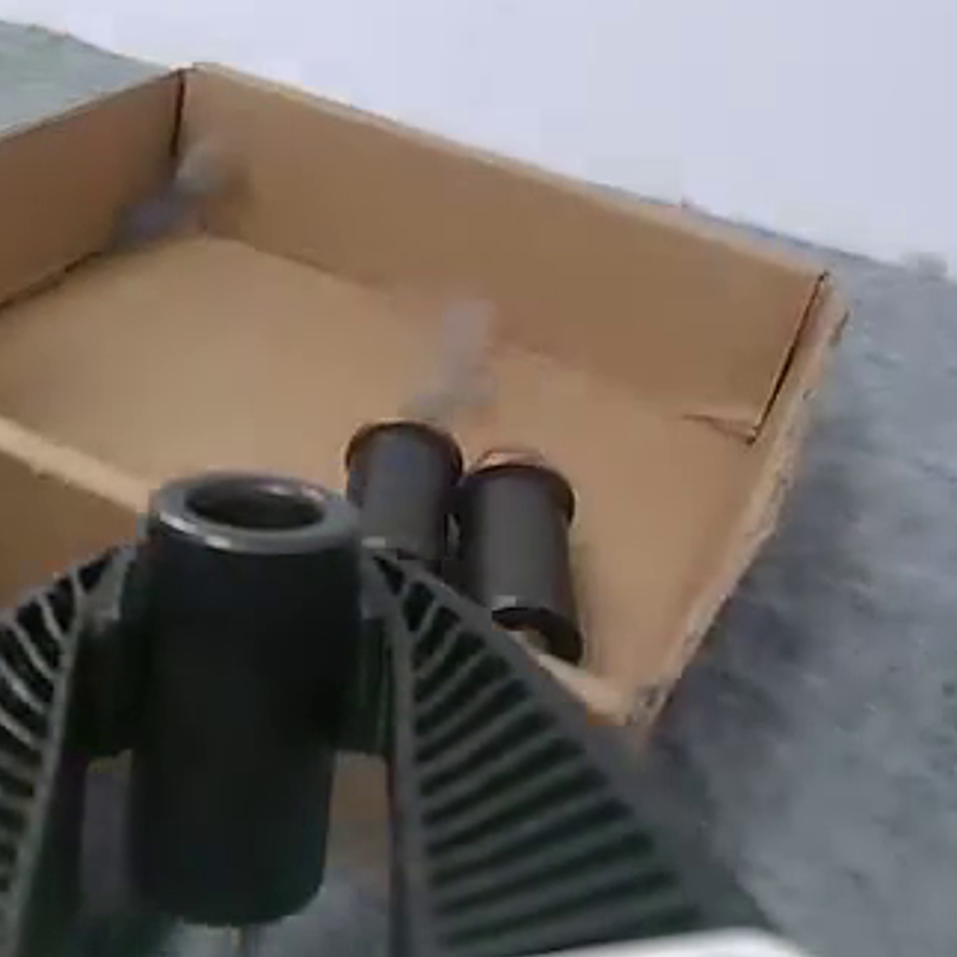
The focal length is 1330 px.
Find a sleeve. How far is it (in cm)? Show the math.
Pixel: (247, 688)
Opposite edges: (204, 923), (244, 474)
Size in the image = sqrt((244 - 204)^2 + (923 - 474)^2) = 451 px
Actual size ≈ 3.8 cm
Depth = focal length * actual size / size in the image = 1330 * 3.8 / 451 = 11.2 cm
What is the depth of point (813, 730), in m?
0.20
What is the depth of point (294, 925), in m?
0.16
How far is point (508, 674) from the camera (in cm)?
10.2
